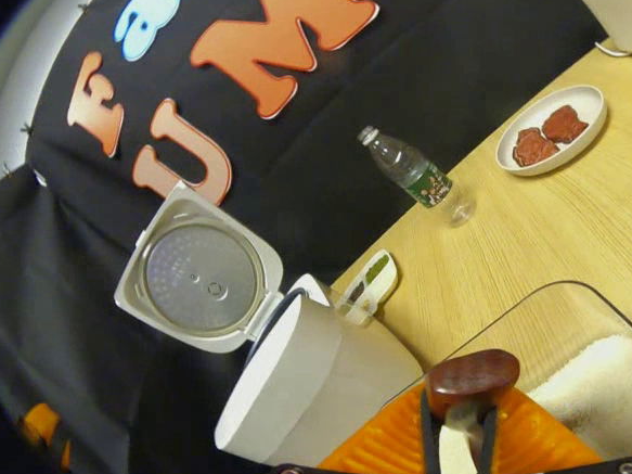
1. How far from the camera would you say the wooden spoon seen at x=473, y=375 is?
10.1 centimetres
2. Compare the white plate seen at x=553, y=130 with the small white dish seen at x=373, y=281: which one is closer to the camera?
the white plate
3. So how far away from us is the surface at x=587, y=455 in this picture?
5.8 centimetres
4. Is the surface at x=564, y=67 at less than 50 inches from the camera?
yes
